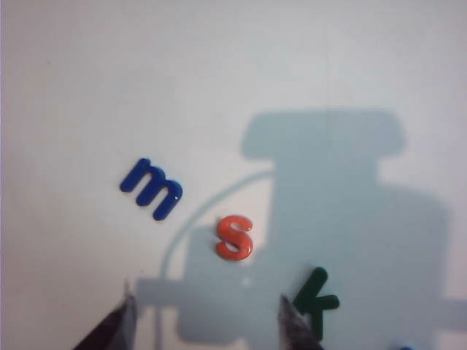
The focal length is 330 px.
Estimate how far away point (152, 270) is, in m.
0.188
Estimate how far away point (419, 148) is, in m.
0.170
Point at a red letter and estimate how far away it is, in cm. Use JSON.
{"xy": [236, 237], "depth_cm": 17.8}
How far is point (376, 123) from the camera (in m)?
0.175
